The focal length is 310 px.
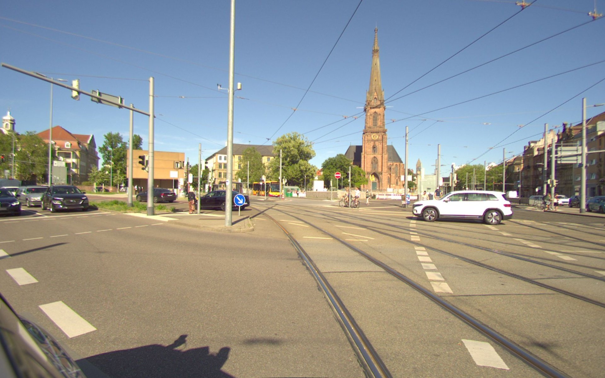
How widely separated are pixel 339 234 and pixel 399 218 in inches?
354

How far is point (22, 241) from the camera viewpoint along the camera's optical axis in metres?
9.32

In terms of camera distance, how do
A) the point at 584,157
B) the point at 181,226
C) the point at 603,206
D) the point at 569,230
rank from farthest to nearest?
1. the point at 584,157
2. the point at 603,206
3. the point at 569,230
4. the point at 181,226

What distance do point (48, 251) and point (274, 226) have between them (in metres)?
7.49

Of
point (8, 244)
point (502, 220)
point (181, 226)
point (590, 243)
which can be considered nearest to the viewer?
point (8, 244)

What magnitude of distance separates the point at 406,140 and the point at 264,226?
2201 centimetres

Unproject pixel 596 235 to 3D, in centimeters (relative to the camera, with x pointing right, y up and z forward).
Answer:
(1091, -168, 1148)

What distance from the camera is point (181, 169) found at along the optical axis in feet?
184

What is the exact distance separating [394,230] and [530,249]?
474cm

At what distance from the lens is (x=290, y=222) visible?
48.1 ft

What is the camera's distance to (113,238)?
988cm

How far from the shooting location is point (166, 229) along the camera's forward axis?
11.8m

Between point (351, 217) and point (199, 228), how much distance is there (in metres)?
9.47

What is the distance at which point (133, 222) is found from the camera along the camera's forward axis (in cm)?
1405

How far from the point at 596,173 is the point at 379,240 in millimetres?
93700

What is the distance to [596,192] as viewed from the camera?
7544 cm

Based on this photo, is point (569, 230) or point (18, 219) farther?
point (18, 219)

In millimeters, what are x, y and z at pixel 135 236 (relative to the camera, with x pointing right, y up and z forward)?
(-5205, -1522, 10082)

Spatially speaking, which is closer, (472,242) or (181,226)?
(472,242)

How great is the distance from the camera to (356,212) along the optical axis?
23.5 meters

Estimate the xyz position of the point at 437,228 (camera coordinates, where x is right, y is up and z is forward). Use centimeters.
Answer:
(580, -162, 1305)

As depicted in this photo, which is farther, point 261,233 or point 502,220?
point 502,220

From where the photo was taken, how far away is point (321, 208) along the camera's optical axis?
29260 mm
